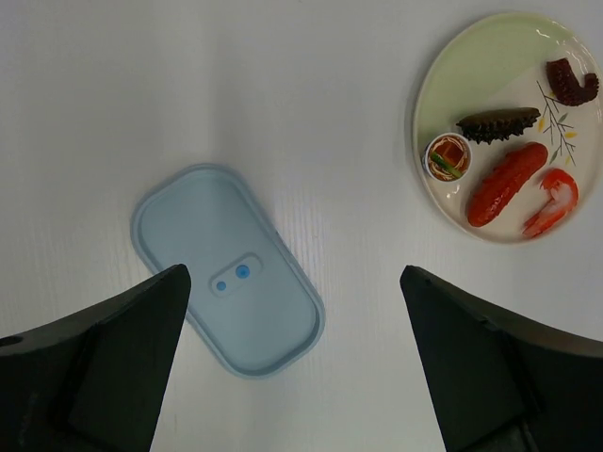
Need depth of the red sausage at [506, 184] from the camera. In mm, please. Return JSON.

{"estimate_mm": 316}

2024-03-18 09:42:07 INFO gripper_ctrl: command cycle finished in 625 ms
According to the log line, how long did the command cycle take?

625 ms

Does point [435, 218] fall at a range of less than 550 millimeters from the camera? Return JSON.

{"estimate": true}

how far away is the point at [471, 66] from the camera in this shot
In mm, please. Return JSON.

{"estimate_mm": 325}

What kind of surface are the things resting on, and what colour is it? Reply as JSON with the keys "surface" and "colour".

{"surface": "flat tabletop-like surface", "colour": "pale grey-white"}

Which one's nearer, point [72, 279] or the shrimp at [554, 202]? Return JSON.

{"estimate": "point [72, 279]"}

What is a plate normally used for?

A plate is normally used for holding and serving food.

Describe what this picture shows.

Two dark gripper fingers reach in over a pale surface that holds a light blue rounded rectangular item and a round plate of food-like items, including a sausage and a shrimp.

